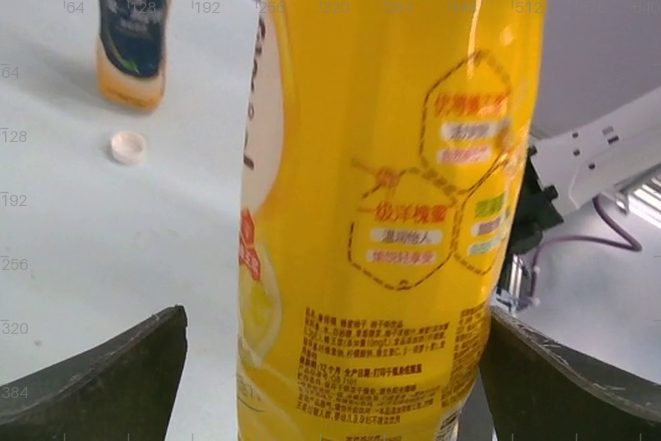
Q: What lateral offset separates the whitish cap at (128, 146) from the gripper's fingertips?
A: Left 0.199 m.
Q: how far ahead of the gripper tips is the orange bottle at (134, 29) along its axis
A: 0.333 m.
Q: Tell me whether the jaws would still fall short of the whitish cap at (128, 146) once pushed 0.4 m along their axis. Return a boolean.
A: False
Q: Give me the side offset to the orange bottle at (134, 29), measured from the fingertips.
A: Left 0.169 m.
